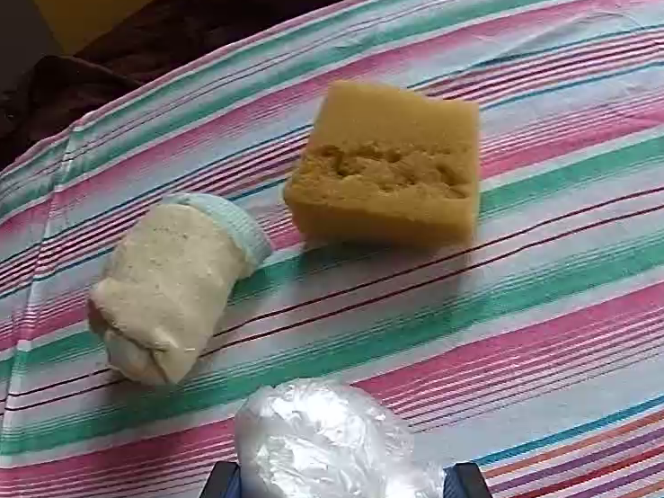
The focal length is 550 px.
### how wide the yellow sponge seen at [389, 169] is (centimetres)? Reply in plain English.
Width-wise, the yellow sponge seen at [389, 169] comes in at 6.9 centimetres.

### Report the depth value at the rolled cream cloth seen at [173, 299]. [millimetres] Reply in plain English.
Seen from the camera, the rolled cream cloth seen at [173, 299] lies at a depth of 190 millimetres.

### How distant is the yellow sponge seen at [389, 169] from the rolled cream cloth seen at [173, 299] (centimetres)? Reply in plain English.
The segment joining the rolled cream cloth seen at [173, 299] and the yellow sponge seen at [389, 169] has a length of 9.1 centimetres.

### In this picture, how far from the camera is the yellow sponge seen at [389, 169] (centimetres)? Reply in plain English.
From where the picture was taken, the yellow sponge seen at [389, 169] is about 19.5 centimetres away.

